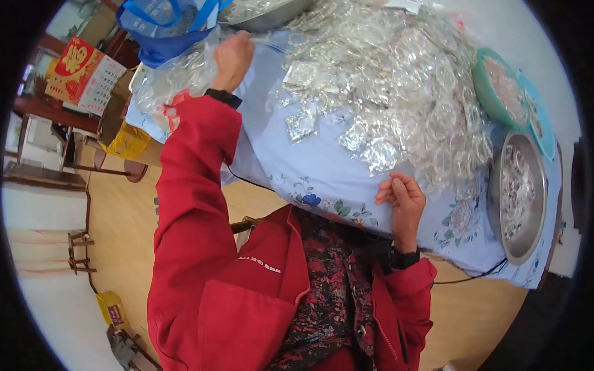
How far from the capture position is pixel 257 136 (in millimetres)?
400

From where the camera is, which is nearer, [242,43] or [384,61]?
[242,43]

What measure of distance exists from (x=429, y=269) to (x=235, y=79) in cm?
51.3

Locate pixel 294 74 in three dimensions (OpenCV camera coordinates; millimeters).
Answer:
(-5, -242, 368)

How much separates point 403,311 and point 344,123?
0.390 metres

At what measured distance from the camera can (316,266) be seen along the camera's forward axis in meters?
0.264

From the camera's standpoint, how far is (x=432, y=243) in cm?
32.8

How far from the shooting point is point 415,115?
0.974ft

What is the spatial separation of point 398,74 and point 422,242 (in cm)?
35.1

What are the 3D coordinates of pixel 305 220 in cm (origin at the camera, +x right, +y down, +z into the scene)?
(2.2, 9.3, 51.4)

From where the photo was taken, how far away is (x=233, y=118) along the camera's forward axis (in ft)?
0.988

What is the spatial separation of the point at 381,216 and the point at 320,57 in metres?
0.363

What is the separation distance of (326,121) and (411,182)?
20.5 centimetres

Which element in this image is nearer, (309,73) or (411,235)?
(411,235)

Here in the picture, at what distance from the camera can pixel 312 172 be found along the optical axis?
37.3 centimetres

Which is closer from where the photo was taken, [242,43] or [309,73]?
[242,43]

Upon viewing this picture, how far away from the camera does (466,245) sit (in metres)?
0.312

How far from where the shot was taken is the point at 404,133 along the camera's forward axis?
0.317 metres

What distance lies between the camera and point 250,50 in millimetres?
297

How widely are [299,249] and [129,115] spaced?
32.62 inches

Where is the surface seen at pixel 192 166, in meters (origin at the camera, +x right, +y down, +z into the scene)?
(-0.166, -0.030, 0.273)
